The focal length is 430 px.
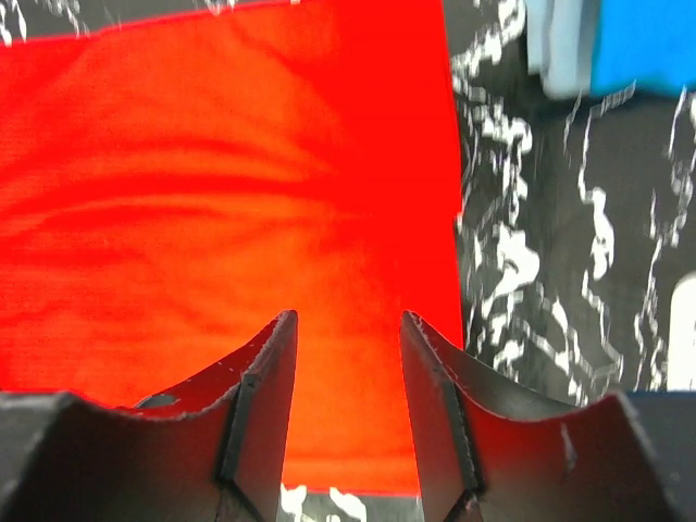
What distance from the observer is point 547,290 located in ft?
0.903

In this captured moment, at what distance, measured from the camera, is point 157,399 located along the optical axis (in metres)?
0.075

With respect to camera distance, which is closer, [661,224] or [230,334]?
[661,224]

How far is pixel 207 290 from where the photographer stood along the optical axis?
0.994 ft

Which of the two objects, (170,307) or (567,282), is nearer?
(567,282)

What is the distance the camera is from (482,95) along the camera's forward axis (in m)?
0.260

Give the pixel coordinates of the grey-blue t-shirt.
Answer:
[560,50]

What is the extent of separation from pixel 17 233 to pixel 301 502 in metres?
0.294

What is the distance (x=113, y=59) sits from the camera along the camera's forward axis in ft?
0.919

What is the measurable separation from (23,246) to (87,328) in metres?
0.077

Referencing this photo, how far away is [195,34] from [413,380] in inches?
10.44

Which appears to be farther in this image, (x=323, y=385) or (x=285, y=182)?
(x=323, y=385)

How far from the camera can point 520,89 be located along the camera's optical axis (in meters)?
0.257

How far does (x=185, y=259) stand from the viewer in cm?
30.0

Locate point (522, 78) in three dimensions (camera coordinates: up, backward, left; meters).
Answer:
(0.113, -0.256, -0.103)

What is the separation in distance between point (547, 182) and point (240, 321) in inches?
8.85

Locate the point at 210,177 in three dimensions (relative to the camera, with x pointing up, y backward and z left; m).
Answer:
(0.059, -0.286, 0.096)

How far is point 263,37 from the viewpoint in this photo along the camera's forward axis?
0.268 m
